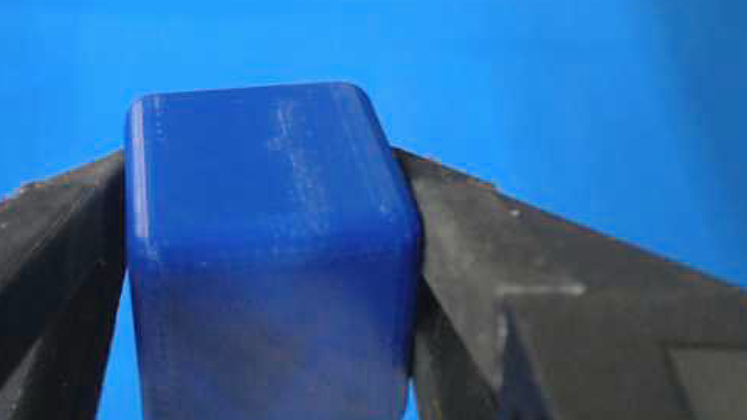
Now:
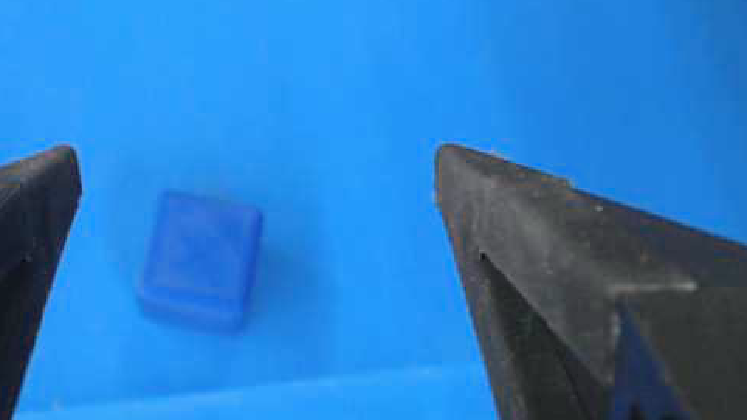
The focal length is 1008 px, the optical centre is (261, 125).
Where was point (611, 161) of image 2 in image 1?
hidden
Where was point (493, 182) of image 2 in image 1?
on the gripper
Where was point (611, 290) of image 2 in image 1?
on the gripper
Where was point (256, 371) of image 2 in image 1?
out of view
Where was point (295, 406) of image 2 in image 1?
out of view
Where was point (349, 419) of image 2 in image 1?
out of view
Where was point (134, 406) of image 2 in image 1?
out of view
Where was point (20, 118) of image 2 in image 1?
hidden
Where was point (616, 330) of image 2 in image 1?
on the gripper
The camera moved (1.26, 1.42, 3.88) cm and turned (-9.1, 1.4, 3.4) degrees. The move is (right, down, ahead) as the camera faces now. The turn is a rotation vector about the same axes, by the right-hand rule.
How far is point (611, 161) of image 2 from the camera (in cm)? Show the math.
Same point in image 1: hidden, so can't triangulate
Depth by eye ~ 43.8 cm
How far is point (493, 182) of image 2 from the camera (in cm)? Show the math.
Same point in image 1: it moves with the camera, so can't triangulate
Depth by eye ~ 12.9 cm
